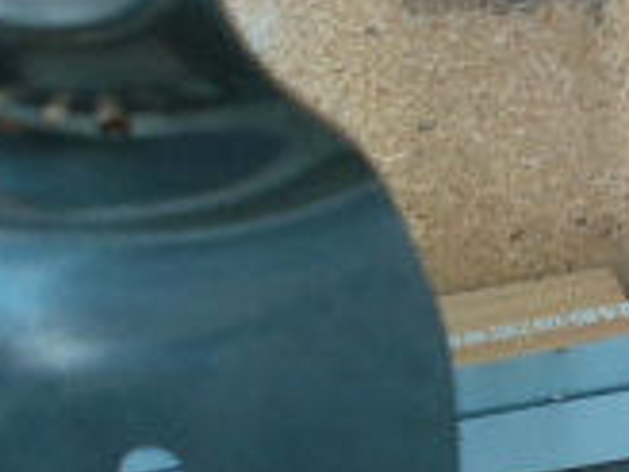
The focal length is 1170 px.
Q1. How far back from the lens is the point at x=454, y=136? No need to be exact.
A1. 10 inches.

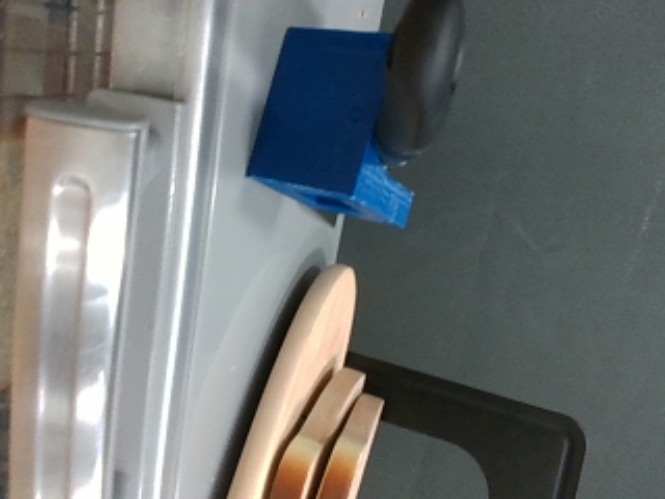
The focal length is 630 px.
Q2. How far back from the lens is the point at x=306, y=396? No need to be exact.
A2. 11 inches.

